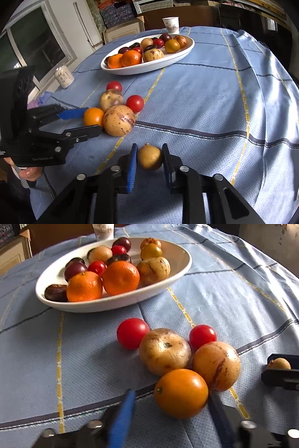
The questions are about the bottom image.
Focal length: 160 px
Question: Hey, which is nearer the camera, the white oval dish seen at x=178, y=275 or the glossy orange fruit seen at x=180, y=392?
Answer: The glossy orange fruit.

Question: Across, is the glossy orange fruit seen at x=180, y=392 bigger than 0.07 meters?
Answer: Nope.

Question: Please estimate how far the white oval dish seen at x=178, y=275 lies from the glossy orange fruit seen at x=180, y=392.
Answer: 0.143 meters.

